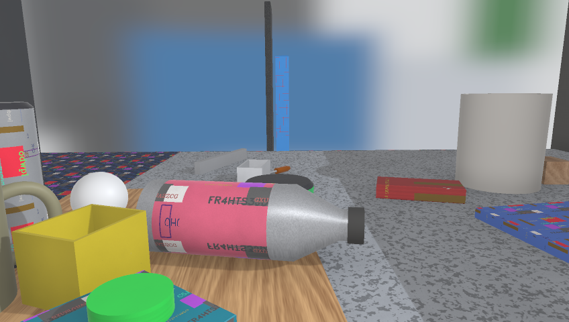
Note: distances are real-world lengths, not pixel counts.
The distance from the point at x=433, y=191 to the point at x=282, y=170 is 265 millimetres.
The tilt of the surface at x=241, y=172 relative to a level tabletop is 90°.
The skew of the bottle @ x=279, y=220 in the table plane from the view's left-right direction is 10°.
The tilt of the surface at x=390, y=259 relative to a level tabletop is 0°.
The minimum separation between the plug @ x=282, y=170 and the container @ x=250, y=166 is 12 millimetres.
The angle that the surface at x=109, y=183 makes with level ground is 47°.
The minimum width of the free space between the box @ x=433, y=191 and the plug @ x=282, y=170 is 179 millimetres.
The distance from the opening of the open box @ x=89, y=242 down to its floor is 50 millimetres.
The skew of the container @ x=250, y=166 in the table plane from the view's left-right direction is 82°.
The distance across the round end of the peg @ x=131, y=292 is 45 millimetres.
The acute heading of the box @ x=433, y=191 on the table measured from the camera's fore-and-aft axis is 75°.
